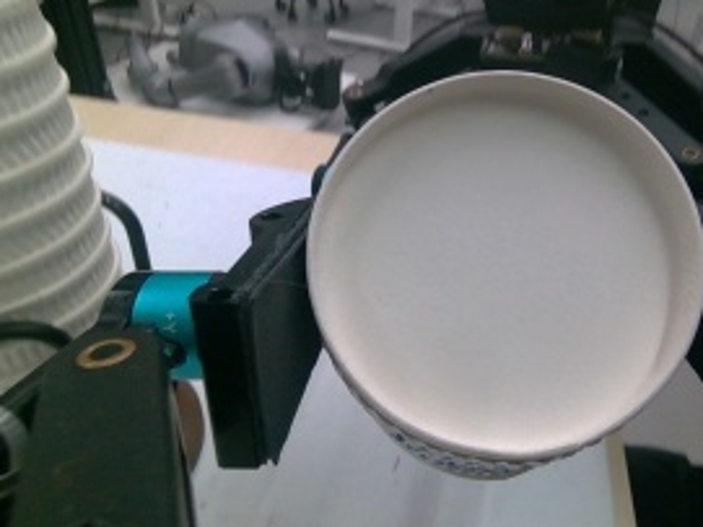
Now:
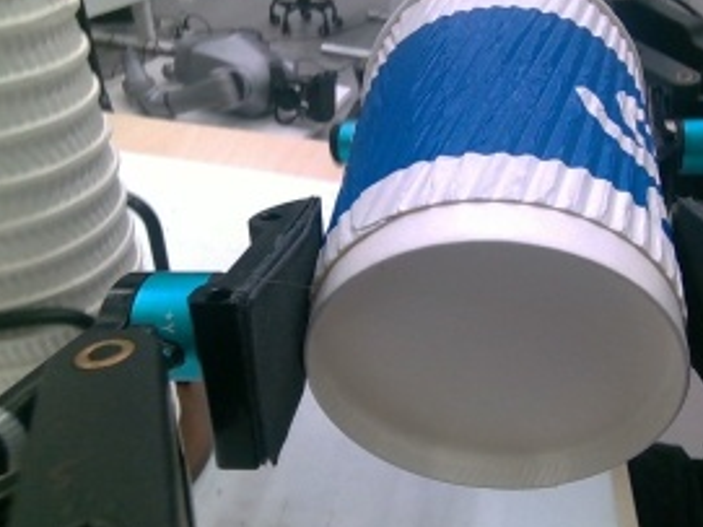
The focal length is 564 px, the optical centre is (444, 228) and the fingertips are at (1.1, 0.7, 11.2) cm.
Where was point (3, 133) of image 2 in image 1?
out of view
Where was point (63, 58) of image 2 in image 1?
[22, 53]
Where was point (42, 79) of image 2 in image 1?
out of view
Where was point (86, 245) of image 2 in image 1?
[55, 254]
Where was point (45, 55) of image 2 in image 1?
[0, 51]
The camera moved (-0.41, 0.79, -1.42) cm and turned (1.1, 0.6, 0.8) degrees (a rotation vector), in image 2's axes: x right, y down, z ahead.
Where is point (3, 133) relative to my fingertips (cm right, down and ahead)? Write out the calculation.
In image 1: out of view, so can't triangulate
Depth by eye ≈ 16.1 cm
Right of the camera = (x - centre x) × depth / focal length = (3 - 444) × 16.1 / 564 = -12.6 cm
Down from the camera = (y - centre y) × depth / focal length = (133 - 228) × 16.1 / 564 = -2.7 cm
From the fingertips = (right, down, depth) - fingertips = (-12.6, -2.7, 16.1) - (1.1, 0.7, 11.2) = (-13.7, -3.4, 4.9) cm
Between the fingers? no
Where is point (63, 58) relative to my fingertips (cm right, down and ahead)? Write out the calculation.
In image 1: (22, 53)
Lens distortion: small
Without the rotation = (22, 53) rotated by (-1.1, -0.6, -0.8) degrees = (13, 69)
Shift in x = 13 - 63 = -50 px
Pixels from centre = 13 - 444 = -431 px
Depth = (focal length × move right - pixels from centre × move ahead) / shift = (564 × (-0.41) - (-431) × (-1.42)) / (-50) = (-231.24 - 612.02) / (-50) = -843.26 / (-50) = 16.9 cm
Right of the camera = (x - centre x) × depth / focal length = (63 - 444) × 16.9 / 564 = -11.4 cm
Down from the camera = (y - centre y) × depth / focal length = (58 - 228) × 16.9 / 564 = -5.1 cm
From the fingertips = (right, down, depth) - fingertips = (-11.4, -5.1, 16.9) - (1.1, 0.7, 11.2) = (-12.5, -5.8, 5.7) cm
Between the fingers? no
